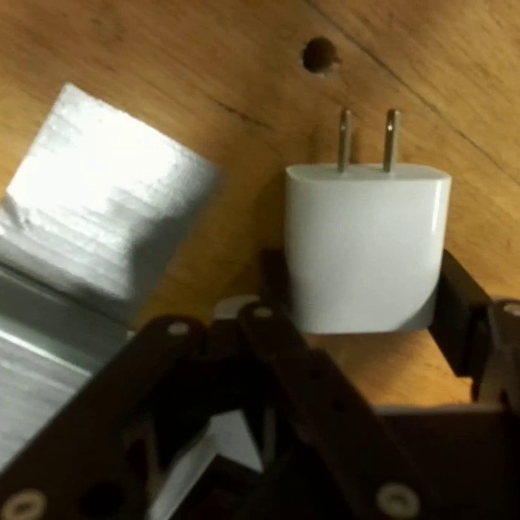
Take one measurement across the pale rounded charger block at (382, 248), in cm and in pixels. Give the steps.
Real size ≈ 4.2 cm
Edges: (285, 248), (443, 248)
Apparent size = 443 − 285 = 158 px
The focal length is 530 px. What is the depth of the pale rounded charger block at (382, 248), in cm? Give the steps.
Depth = focal length × real size ÷ apparent size = 530 × 4.2 ÷ 158 = 14.1 cm
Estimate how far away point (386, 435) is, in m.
0.078
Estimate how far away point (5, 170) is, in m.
0.143
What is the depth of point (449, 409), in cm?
9.5
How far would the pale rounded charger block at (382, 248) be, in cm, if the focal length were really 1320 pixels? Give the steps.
Depth = focal length × real size ÷ apparent size = 1320 × 4.2 ÷ 158 = 35.1 cm
